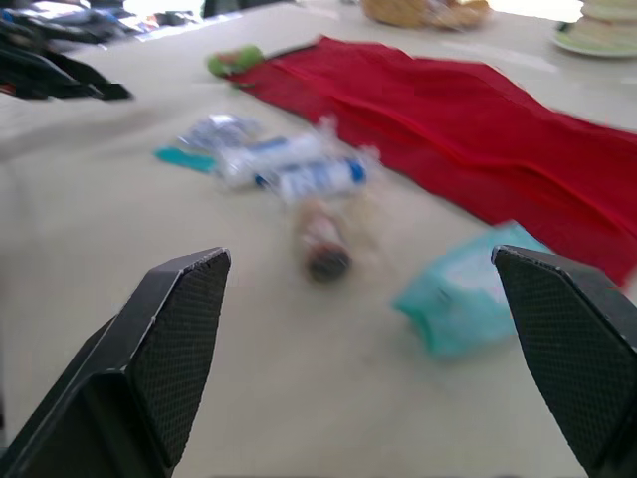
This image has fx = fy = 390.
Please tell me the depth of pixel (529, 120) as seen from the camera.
Roughly 0.342 metres from the viewpoint.
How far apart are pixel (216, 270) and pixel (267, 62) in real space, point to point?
It comes to 0.486 metres.
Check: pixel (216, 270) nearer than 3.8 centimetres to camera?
No
